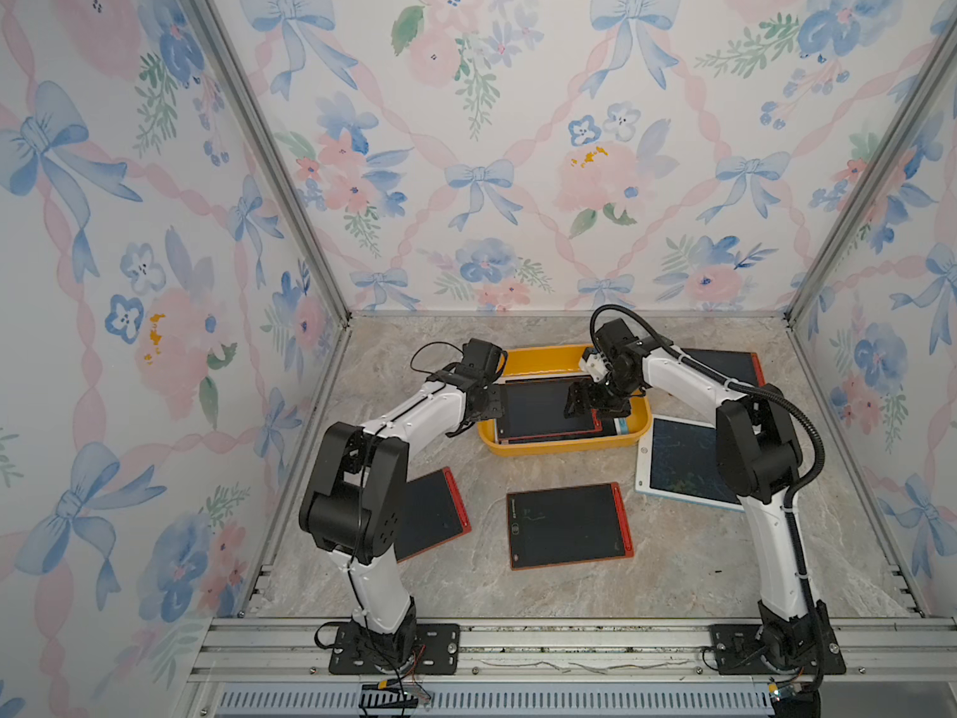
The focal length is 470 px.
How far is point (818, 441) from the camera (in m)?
0.525
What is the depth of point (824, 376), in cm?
114.2
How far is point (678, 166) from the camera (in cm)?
96.5
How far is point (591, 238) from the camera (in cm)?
108.8
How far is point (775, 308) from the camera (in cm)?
126.3
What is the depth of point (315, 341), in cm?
115.3
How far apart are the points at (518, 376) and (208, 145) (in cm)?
70.9
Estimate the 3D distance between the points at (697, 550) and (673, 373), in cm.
36.9
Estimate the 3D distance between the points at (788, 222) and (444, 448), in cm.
90.6
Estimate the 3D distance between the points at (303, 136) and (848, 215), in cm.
112.8
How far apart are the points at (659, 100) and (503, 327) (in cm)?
60.5
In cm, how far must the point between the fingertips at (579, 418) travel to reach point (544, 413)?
8.1
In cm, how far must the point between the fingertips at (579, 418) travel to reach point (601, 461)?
10.0
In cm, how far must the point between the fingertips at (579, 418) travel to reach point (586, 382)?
11.1
